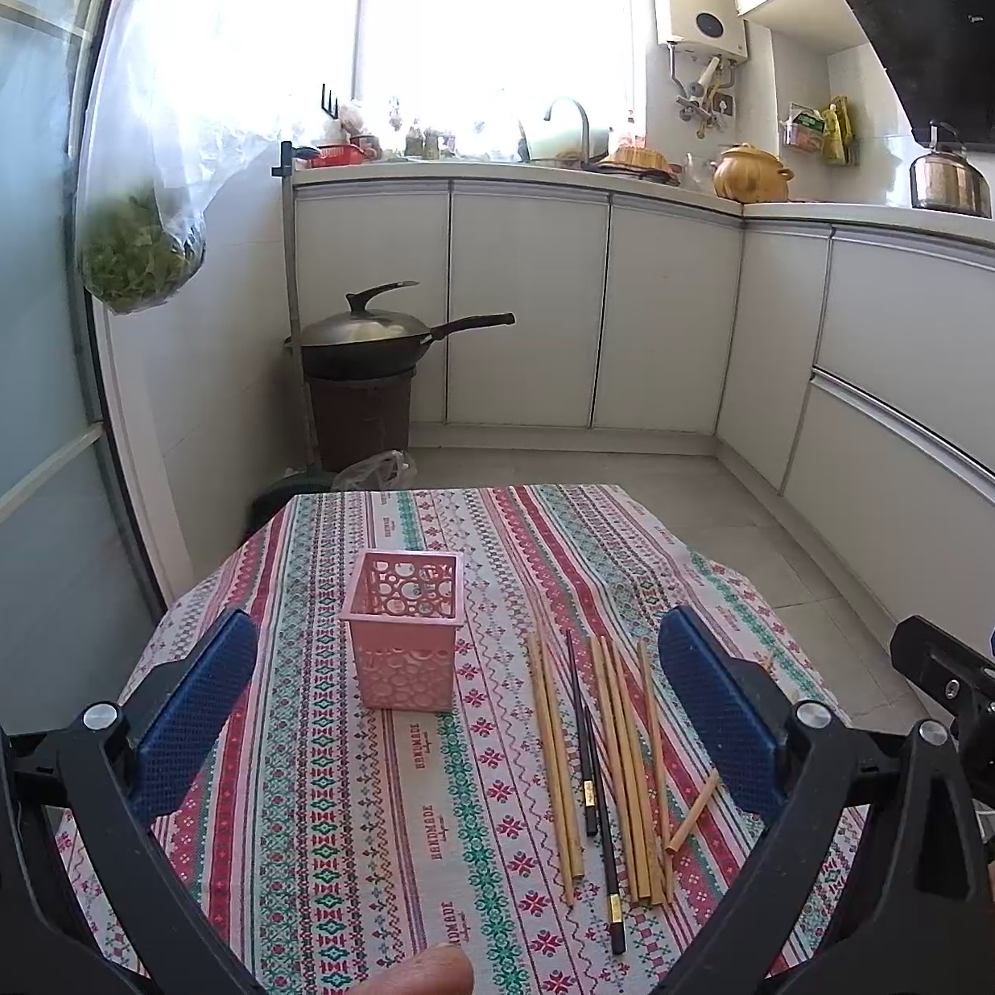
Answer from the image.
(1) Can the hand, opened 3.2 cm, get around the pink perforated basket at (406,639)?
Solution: No.
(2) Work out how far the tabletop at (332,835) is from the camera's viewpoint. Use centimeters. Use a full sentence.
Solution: The z-distance from the camera to the tabletop at (332,835) is 24.3 cm.
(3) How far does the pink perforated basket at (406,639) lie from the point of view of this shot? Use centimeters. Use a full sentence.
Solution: The pink perforated basket at (406,639) appears at a camera distance of 30.4 cm.
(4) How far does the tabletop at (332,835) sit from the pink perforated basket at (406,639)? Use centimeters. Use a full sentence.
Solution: The direct distance between the pink perforated basket at (406,639) and the tabletop at (332,835) works out to 14.3 cm.
